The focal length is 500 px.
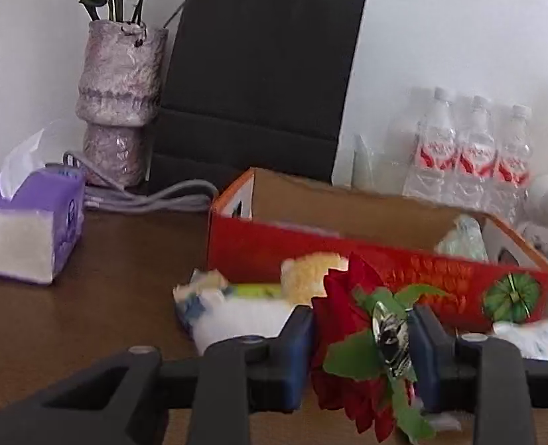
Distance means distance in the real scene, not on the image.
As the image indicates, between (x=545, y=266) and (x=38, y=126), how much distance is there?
0.82 m

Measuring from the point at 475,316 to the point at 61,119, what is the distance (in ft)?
2.38

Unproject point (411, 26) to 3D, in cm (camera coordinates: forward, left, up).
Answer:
(69.3, -20.2, 29.9)

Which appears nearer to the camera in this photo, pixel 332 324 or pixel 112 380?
pixel 112 380

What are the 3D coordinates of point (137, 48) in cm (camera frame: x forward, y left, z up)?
(64.9, 19.8, 23.7)

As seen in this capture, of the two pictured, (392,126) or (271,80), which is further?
(392,126)

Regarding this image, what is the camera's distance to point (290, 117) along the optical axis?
2.113 feet

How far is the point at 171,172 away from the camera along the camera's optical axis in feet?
2.24

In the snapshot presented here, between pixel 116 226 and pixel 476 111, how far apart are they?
20.90 inches

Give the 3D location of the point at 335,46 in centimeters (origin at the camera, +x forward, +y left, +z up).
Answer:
(61.2, -7.5, 22.8)

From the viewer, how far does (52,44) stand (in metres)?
0.77

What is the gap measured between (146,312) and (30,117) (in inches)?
23.65

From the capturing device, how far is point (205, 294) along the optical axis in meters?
0.33

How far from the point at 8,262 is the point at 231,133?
36.2cm

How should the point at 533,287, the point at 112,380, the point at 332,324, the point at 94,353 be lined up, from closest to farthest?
the point at 112,380, the point at 332,324, the point at 94,353, the point at 533,287

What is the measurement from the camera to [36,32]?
0.77m

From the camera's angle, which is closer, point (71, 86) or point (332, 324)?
point (332, 324)

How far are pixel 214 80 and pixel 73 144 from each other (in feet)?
1.03

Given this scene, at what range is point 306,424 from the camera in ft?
0.94

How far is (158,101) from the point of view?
71.1cm

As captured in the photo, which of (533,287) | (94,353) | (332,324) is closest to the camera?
(332,324)

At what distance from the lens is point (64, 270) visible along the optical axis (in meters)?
0.43

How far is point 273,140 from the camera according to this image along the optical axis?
655 mm
